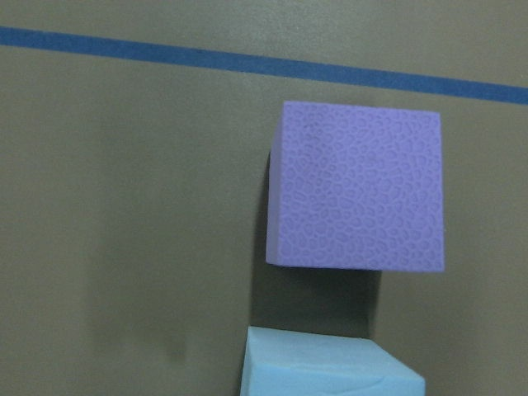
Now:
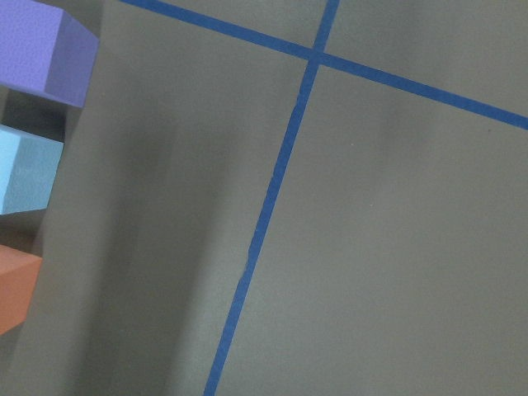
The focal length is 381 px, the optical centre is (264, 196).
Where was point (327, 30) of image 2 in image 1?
out of view
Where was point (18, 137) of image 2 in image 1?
[422, 379]
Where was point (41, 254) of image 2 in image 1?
out of view
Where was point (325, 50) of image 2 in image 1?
out of view
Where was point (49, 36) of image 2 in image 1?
[429, 166]
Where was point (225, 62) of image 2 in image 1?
out of view
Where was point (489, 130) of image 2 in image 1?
out of view
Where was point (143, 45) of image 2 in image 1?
[449, 148]
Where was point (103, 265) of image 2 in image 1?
out of view
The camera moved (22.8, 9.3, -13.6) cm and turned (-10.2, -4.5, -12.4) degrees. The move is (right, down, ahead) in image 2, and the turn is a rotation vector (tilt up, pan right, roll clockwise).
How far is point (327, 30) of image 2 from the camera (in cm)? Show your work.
In image 1: out of view, so can't triangulate
Depth ≈ 32.8 cm
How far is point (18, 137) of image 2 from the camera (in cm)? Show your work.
In image 1: (422, 379)
Lens distortion: small
With the camera's turn undone = (422, 379) rotated by (10.2, 4.5, 12.4) degrees = (410, 337)
Disparity in x = 410 - 18 = 392 px
Pixels from centre = 410 - 264 = 146 px
Depth = (focal length * move right - pixels from centre * move ahead) / disparity = (381 * 22.8 - 146 * (-13.6)) / 392 = (8686.8 - (-1985.6)) / 392 = 10672.4 / 392 = 27.2 cm
